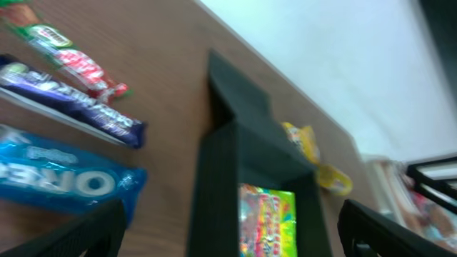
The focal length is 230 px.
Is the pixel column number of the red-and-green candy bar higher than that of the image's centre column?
no
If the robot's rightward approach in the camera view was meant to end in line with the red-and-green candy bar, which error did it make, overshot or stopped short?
overshot
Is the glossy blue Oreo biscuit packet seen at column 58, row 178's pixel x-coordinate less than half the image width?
yes
